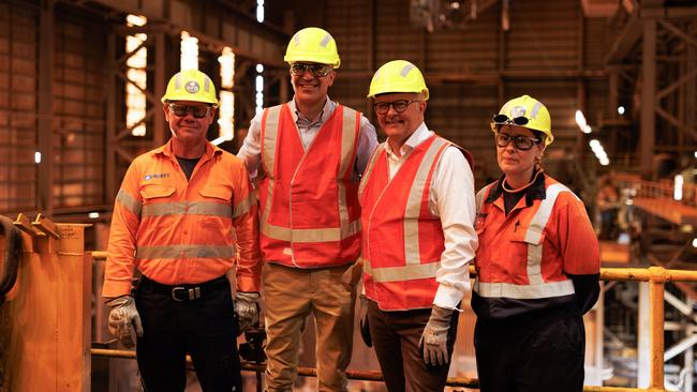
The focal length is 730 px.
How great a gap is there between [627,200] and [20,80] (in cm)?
1574

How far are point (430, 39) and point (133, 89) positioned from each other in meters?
13.7

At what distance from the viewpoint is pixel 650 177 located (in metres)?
18.2

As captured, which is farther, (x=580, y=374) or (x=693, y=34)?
(x=693, y=34)

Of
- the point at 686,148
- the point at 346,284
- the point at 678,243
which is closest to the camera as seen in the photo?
the point at 346,284

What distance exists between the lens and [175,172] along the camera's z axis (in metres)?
3.96

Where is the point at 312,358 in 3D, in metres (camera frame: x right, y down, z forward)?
(-0.41, 1.85, 8.30)

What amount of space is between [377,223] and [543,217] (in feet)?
2.54

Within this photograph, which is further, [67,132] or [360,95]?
[360,95]

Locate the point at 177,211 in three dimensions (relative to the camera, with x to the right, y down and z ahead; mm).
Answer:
(-914, 83, 3906)

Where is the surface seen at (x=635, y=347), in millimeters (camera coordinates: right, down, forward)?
(6748, 3570, 17188)

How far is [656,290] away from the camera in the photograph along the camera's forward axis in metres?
3.96

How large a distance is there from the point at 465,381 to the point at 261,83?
25179mm

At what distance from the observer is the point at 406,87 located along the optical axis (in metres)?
3.44

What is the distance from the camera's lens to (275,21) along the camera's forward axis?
98.4 feet

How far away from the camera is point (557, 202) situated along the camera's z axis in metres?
3.26

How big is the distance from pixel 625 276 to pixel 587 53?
27.4 metres

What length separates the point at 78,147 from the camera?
19.2 meters

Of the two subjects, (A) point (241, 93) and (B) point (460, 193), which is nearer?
(B) point (460, 193)

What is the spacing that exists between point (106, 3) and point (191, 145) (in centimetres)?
1355

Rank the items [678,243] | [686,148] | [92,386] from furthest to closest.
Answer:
[686,148] > [678,243] > [92,386]

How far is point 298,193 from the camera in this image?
13.0 ft

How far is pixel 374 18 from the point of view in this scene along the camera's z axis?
30.5 meters
